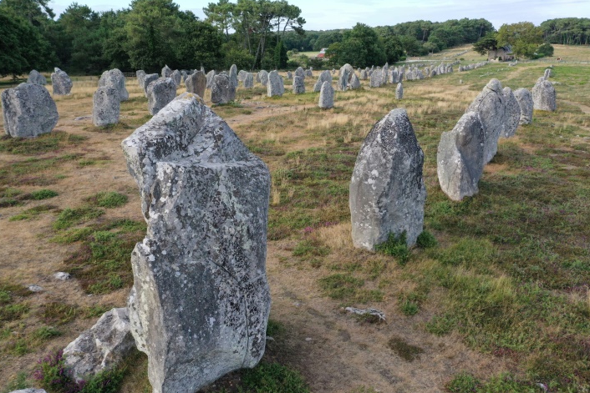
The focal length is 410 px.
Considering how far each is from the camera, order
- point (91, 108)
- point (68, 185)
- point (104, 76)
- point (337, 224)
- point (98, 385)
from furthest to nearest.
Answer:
1. point (104, 76)
2. point (91, 108)
3. point (68, 185)
4. point (337, 224)
5. point (98, 385)

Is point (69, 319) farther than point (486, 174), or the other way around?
point (486, 174)

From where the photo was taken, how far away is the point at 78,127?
20674 mm

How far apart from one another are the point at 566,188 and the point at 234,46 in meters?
57.5

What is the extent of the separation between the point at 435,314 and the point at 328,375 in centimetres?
223

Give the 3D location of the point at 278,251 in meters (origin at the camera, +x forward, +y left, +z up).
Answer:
(8.61, 0.34, -1.15)

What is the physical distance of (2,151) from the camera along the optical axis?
53.3 feet

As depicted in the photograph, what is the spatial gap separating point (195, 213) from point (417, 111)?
73.0 ft

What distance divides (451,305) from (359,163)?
316cm

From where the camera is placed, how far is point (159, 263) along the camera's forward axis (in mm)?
3925

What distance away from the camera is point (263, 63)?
212ft

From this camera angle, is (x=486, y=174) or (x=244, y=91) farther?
(x=244, y=91)

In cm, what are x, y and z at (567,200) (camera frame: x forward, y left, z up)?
(1095, -714, -11)

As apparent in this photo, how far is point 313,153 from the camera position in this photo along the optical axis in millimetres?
15857

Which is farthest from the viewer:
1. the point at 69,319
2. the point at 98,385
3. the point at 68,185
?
the point at 68,185

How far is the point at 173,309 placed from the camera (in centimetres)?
407

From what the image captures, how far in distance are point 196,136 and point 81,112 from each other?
959 inches

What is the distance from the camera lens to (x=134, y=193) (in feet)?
39.4

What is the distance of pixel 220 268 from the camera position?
14.4 feet

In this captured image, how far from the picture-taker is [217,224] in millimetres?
4290

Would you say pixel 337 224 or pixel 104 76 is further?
pixel 104 76

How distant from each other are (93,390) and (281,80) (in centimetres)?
3003

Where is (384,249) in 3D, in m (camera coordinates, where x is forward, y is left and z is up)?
(8.19, -1.78, -1.06)
